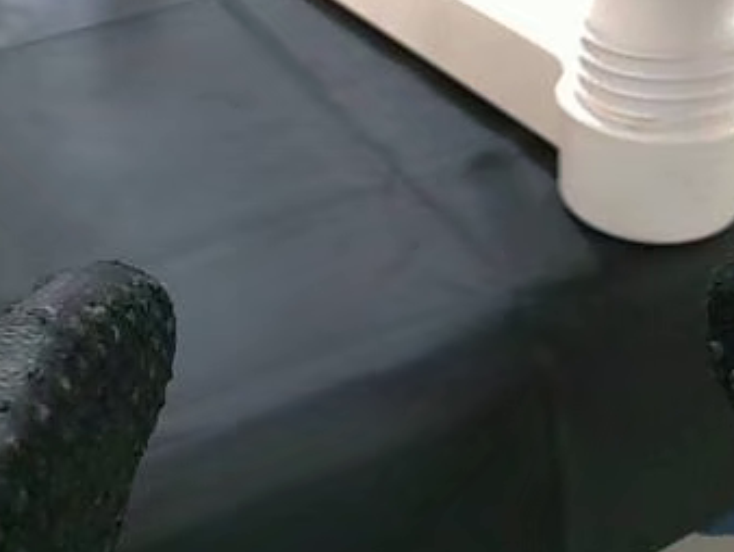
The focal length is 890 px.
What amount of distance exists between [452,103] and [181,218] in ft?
0.320

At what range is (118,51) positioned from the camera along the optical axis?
0.343m

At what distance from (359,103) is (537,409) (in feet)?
0.434

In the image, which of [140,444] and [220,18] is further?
[220,18]

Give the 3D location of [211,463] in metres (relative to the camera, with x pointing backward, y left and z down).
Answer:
(-0.181, 0.031, 0.038)

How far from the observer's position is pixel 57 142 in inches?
11.31

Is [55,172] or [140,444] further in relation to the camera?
[55,172]

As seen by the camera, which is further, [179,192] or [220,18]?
[220,18]

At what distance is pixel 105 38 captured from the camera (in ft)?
1.163

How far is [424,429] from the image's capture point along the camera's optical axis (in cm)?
18.9

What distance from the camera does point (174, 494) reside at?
7.03 inches

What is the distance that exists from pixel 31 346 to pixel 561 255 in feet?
0.529

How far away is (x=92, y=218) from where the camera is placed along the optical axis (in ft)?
0.815

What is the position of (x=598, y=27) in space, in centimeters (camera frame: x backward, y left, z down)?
(-20.4, -5.5, -5.9)

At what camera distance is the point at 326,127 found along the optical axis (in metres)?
0.278

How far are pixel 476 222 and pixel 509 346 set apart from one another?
0.045m

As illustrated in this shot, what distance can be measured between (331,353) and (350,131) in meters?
0.098

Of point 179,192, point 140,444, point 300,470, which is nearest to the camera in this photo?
point 140,444

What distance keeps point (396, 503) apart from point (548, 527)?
45 mm

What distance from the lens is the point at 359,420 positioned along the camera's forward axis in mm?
187

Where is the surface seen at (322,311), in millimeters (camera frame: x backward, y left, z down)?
(-209, 10, 8)

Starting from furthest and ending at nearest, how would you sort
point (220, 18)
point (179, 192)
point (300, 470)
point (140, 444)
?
point (220, 18), point (179, 192), point (300, 470), point (140, 444)

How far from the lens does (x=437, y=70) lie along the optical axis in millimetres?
303
